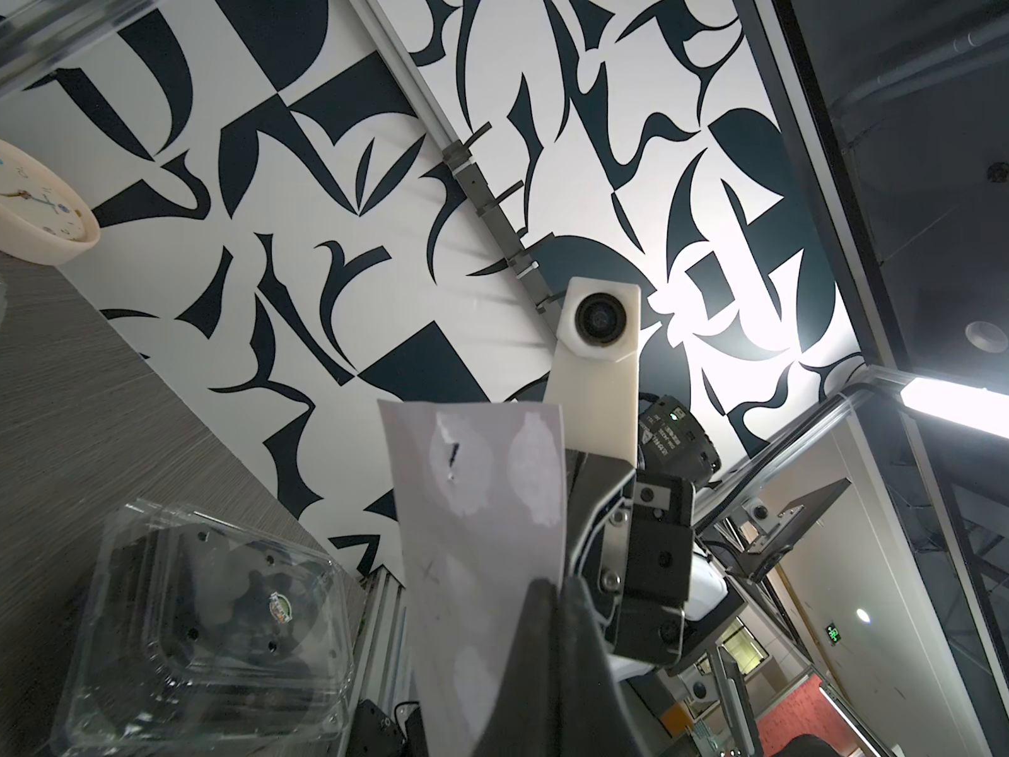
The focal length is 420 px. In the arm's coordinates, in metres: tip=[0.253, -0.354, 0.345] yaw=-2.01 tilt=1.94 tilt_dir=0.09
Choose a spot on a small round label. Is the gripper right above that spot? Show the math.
Small round label: at (279, 605)
Spot straight below the gripper: (490, 656)
Error right in the picture ≈ -0.064 m
Error up in the picture ≈ 0.276 m
Picture right, in the arm's axes = (cos(yaw), sin(yaw)) = (cos(-2.01), sin(-2.01)) = (-0.425, -0.905)
Picture up, in the arm's axes = (-sin(yaw), cos(yaw)) = (0.905, -0.425)
Move = error right · picture right + error up · picture up = -0.064 · (-0.425, -0.905) + 0.276 · (0.905, -0.425) = (0.277, -0.059) m
Goal = tip + move = (0.253, -0.354) + (0.277, -0.059) = (0.530, -0.413) m
Distance to move = √(0.277² + (-0.059)²) = 0.283 m
Lined up (within 0.02 m)? 0.283 ≥ 0.02, so no
